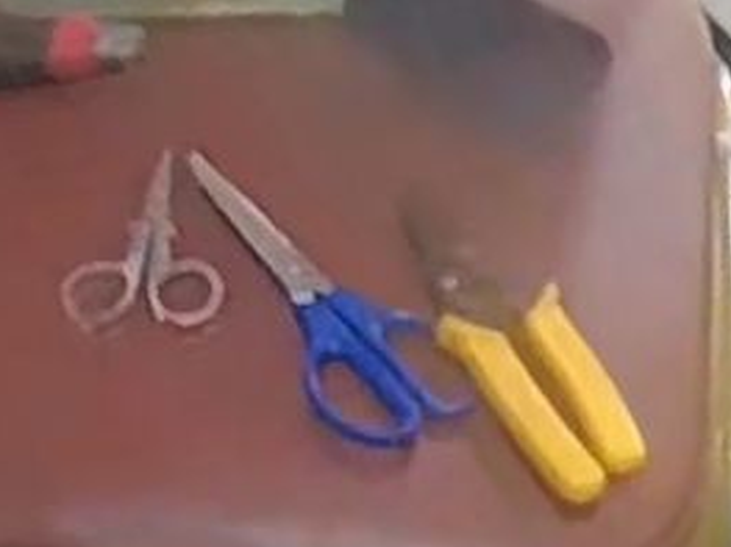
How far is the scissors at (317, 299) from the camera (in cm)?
71.9
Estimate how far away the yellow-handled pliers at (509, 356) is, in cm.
70.2
